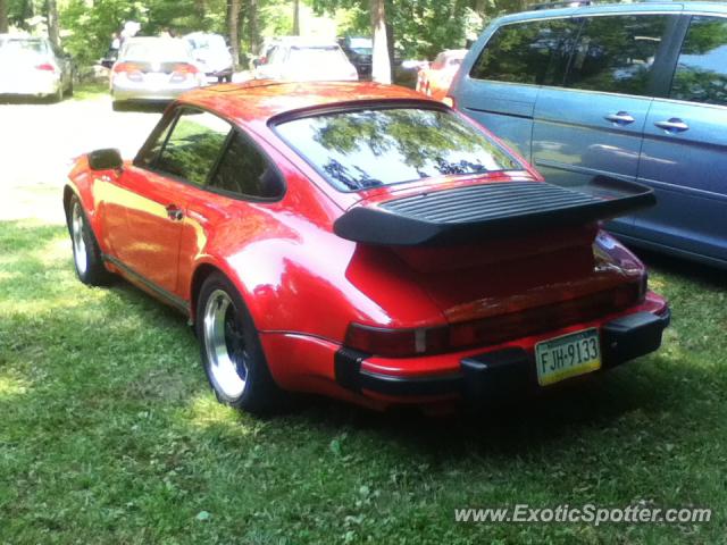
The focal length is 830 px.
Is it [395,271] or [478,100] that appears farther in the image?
[478,100]

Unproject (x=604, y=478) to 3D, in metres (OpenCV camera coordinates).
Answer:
(0.90, 0.77, 3.07)

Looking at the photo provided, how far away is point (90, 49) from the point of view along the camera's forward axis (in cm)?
3328

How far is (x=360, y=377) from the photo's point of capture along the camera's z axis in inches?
116

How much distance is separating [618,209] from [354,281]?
103cm

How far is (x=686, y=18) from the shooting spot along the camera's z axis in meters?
5.25

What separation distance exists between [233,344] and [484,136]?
63.6 inches

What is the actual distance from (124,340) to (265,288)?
166 centimetres

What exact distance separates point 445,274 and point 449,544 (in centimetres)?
94

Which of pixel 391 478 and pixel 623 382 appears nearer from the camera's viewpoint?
pixel 391 478

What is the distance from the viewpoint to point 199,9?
40.1 m

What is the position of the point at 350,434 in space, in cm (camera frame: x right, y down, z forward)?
(-5, 68, 345)

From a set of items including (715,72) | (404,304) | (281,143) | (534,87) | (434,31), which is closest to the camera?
(404,304)

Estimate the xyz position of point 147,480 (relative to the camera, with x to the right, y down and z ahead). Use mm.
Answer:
(-825, 794, 3145)

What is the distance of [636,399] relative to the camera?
3715mm

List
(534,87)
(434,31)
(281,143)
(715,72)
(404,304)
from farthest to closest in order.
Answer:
(434,31)
(534,87)
(715,72)
(281,143)
(404,304)

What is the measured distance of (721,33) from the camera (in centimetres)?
504

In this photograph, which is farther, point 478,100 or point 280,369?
point 478,100

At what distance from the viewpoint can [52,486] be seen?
10.2 feet

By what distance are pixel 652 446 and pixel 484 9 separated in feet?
95.1

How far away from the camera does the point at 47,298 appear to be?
5.31 meters

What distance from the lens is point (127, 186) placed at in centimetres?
466

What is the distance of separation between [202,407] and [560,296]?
1694 mm
